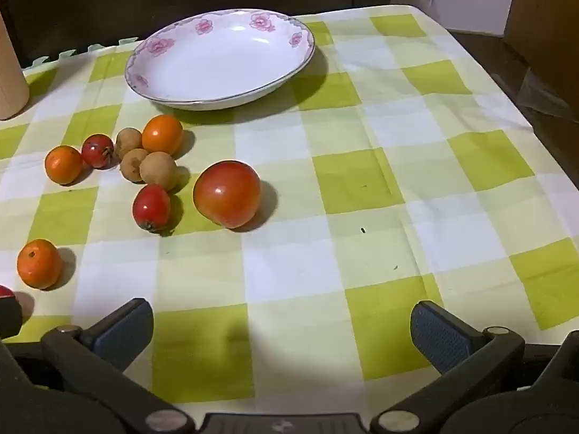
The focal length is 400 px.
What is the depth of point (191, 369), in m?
0.196
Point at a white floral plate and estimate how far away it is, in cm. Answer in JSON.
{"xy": [220, 59], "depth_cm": 38.1}
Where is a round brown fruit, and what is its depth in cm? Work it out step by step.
Position in the image: (129, 165)
Edges: (129, 180), (136, 148)
Apparent size = √((136 − 129)² + (180 − 148)²) = 33 px
Actual size ≈ 2.4 cm
Distance = focal length × actual size ÷ apparent size = 400 × 2.4 ÷ 33 = 29.1 cm
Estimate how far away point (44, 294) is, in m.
0.225
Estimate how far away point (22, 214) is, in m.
0.269
